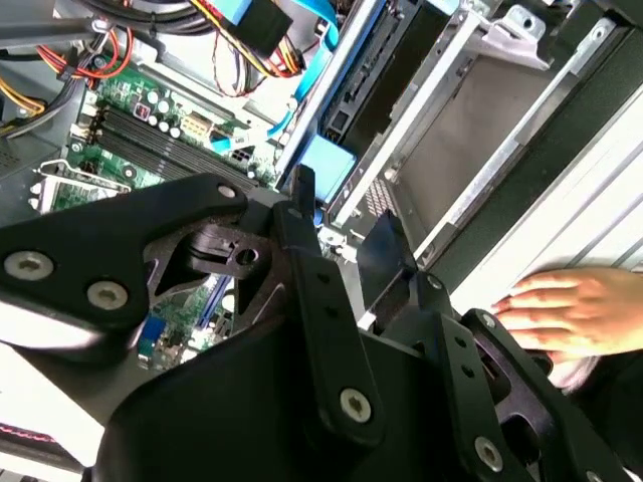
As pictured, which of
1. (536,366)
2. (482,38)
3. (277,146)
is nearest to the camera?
(536,366)

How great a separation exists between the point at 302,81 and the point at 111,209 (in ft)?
0.61

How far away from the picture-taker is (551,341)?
0.38 m

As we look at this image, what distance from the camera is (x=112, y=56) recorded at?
0.29 meters

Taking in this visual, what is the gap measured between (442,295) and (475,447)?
0.190 feet

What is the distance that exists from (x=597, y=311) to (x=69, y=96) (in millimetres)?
483

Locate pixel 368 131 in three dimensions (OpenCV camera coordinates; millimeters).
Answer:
(22, -49, 178)

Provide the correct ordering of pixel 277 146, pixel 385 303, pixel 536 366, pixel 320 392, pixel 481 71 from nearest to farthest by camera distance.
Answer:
pixel 320 392, pixel 536 366, pixel 385 303, pixel 481 71, pixel 277 146

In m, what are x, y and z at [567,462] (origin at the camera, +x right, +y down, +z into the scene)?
(0.051, 0.046, 0.080)

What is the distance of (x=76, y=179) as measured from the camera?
0.32 m

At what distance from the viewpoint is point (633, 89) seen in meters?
0.15

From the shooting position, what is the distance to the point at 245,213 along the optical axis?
0.11 metres

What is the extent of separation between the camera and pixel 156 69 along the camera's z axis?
0.30 m

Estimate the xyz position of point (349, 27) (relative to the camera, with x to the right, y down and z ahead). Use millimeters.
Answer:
(12, -90, 167)

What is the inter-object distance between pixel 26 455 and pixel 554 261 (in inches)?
18.64

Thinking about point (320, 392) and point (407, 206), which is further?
point (407, 206)

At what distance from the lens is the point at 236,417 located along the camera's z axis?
0.06 meters

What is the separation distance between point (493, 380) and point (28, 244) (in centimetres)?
11.1

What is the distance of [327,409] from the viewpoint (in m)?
0.06

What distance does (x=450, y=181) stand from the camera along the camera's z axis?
247 mm

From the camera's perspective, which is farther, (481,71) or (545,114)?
(481,71)

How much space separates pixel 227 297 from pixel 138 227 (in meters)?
0.32
